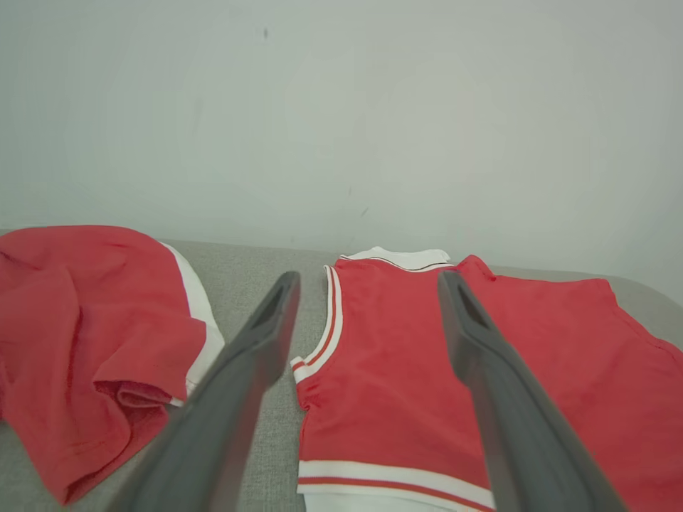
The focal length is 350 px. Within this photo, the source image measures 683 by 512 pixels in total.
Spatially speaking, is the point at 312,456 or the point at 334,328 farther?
the point at 334,328

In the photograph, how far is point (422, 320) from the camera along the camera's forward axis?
327 millimetres

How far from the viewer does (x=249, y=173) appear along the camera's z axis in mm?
543

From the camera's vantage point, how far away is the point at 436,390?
25.4cm

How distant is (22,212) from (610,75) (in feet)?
3.168

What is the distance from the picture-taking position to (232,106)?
19.41 inches

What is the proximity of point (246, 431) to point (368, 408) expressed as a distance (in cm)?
16.8

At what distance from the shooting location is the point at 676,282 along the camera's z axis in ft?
2.792

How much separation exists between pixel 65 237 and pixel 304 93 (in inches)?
13.48

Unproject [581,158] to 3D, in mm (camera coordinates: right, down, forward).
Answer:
(456, -185, 621)

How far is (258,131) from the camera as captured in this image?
51.4 centimetres

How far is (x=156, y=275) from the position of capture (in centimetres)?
30.2

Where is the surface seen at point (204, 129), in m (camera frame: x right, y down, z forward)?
(-0.196, -0.182, 0.502)

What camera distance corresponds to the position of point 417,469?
203mm

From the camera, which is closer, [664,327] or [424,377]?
[424,377]

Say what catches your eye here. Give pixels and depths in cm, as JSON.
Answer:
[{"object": "crumpled red garment", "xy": [52, 319], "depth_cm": 23.2}]

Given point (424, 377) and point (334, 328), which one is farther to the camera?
point (334, 328)

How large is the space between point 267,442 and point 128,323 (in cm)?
11.9
